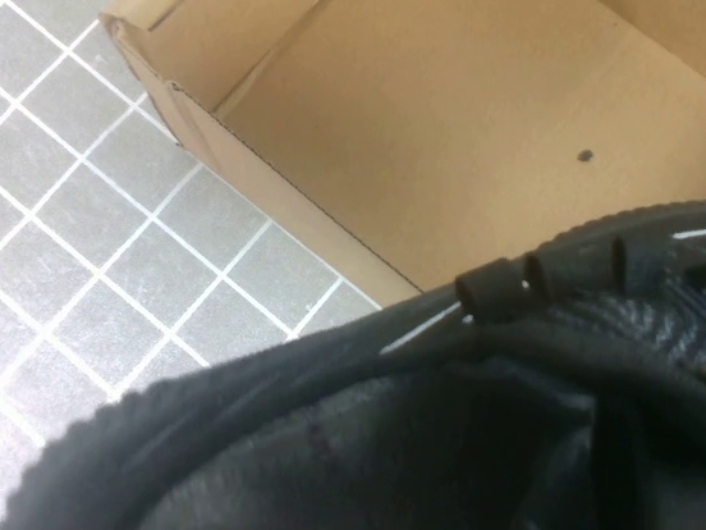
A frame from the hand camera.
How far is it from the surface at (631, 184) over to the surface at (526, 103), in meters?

about 0.070m

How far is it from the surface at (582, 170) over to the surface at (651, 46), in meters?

about 0.081m

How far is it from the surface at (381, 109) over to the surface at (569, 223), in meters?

about 0.116m

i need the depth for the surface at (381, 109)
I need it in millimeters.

about 412mm

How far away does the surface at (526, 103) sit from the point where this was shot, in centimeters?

about 41.3cm

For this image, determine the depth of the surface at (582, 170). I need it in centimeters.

about 40.5cm

